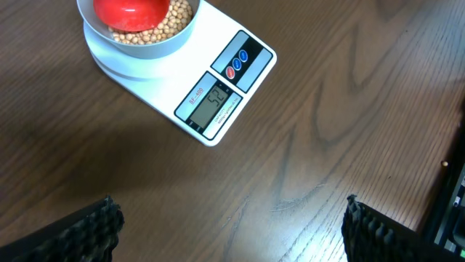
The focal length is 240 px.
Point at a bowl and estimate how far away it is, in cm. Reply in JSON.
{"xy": [152, 51], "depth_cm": 23.3}
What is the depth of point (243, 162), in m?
0.29
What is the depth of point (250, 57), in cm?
30.0
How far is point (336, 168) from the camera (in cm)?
30.0
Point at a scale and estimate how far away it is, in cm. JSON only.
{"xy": [197, 84], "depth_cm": 28.0}
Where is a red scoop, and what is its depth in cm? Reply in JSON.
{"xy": [133, 15], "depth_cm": 23.0}
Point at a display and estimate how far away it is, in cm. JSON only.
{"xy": [215, 98], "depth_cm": 28.3}
